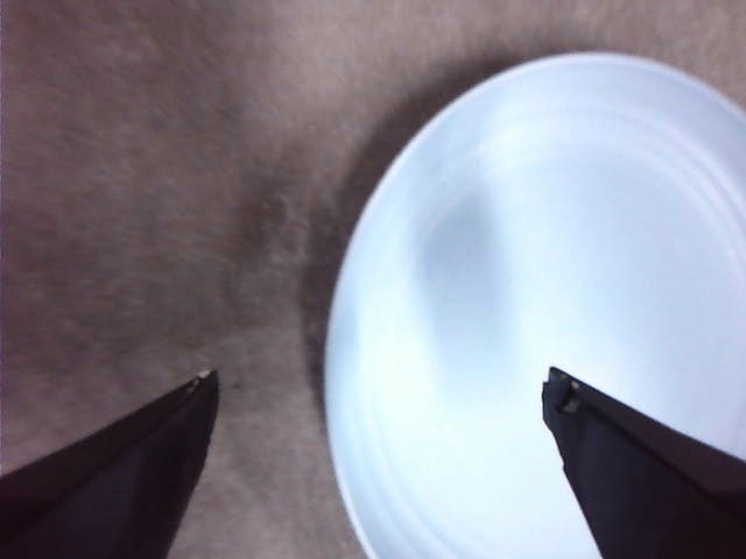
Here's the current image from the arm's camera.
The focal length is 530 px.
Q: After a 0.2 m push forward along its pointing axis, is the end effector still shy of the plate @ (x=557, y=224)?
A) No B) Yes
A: A)
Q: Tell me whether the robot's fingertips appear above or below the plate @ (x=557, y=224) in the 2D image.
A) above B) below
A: B)
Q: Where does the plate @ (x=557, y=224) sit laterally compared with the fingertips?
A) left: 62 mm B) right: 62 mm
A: B)
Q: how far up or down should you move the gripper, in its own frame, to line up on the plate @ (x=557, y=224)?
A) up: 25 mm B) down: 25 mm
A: A)
